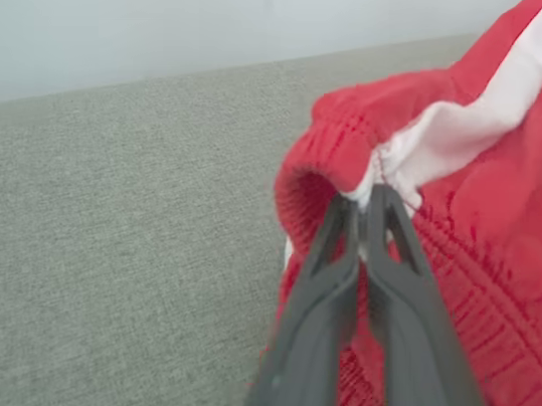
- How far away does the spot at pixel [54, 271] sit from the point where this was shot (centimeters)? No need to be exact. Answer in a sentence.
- The spot at pixel [54, 271] appears at a camera distance of 21 cm.
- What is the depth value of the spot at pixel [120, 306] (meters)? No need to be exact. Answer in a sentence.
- Measured from the camera, the spot at pixel [120, 306] is 0.20 m away.
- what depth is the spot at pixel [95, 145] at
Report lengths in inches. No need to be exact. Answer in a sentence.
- The camera is separated from the spot at pixel [95, 145] by 11 in.
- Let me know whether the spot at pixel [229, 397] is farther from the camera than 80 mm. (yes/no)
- yes
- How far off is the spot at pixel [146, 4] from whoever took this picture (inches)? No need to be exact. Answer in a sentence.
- The spot at pixel [146, 4] appears at a camera distance of 18 in.
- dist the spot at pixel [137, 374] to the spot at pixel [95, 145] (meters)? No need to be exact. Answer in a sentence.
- The spot at pixel [137, 374] and the spot at pixel [95, 145] sit about 0.15 m from each other.
